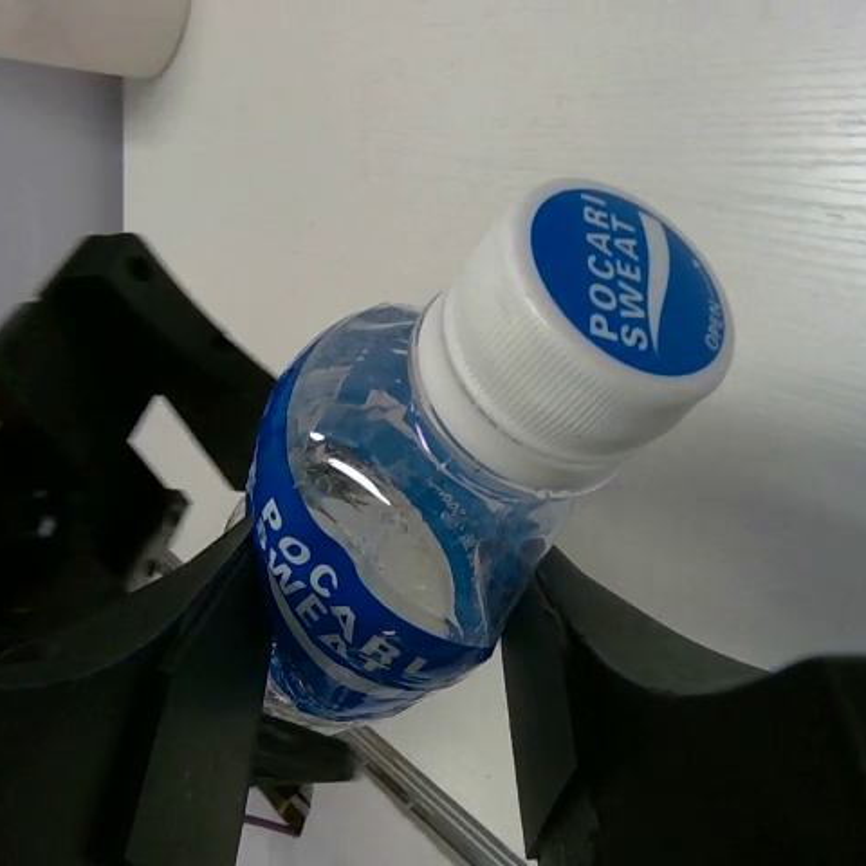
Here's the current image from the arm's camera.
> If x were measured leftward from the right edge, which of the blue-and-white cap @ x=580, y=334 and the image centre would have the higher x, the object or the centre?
The centre.
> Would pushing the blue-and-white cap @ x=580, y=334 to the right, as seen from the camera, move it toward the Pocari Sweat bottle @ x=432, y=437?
No.
